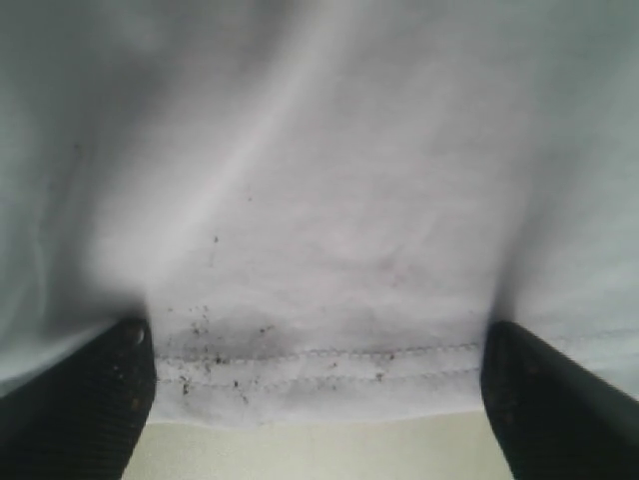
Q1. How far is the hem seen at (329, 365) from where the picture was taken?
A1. Roughly 0.115m.

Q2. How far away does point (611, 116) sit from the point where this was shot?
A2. Roughly 0.100m.

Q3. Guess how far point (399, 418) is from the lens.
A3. Roughly 0.121m.

